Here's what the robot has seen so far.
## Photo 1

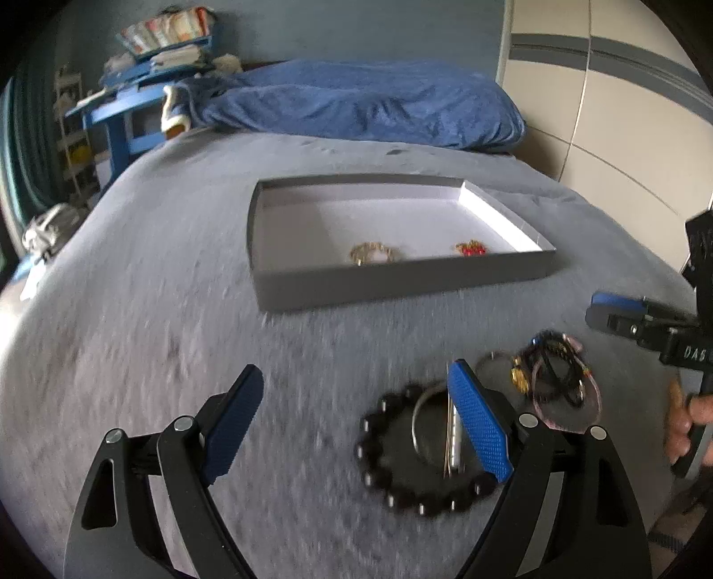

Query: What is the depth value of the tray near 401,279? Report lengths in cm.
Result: 19.2 cm
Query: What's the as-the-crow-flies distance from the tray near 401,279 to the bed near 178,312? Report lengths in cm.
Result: 16.8 cm
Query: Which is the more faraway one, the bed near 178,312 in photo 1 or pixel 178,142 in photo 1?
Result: pixel 178,142 in photo 1
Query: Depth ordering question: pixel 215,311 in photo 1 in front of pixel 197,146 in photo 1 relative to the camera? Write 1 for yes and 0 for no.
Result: 1
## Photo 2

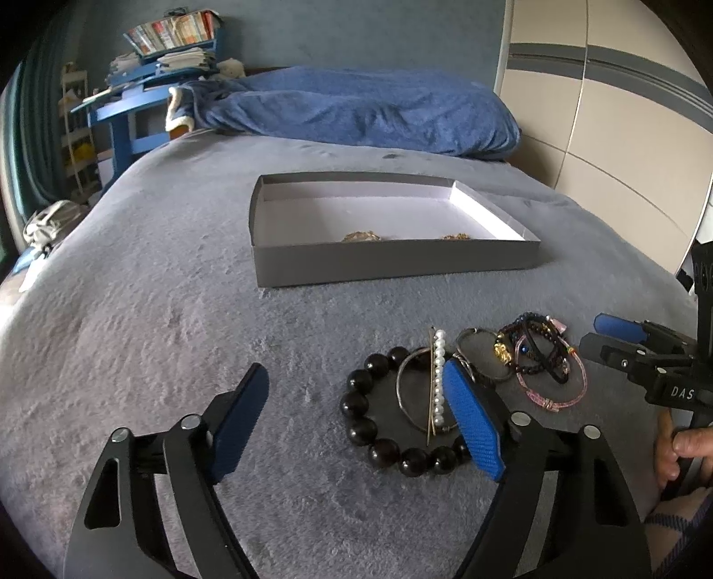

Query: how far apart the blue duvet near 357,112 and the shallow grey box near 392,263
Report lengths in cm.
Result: 87.8 cm
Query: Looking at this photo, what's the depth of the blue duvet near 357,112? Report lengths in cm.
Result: 82.6 cm
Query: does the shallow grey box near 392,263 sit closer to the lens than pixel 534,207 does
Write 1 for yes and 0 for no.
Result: 1
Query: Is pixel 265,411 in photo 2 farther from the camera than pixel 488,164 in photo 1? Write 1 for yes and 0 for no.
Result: 0
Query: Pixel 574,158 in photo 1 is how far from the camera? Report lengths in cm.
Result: 101.2 cm
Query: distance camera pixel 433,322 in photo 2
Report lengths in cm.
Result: 19.0 cm
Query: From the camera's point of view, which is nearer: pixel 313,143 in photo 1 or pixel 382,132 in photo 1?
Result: pixel 313,143 in photo 1
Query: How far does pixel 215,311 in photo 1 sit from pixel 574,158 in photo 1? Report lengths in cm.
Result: 172.3 cm
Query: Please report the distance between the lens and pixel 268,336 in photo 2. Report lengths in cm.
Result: 16.5 cm
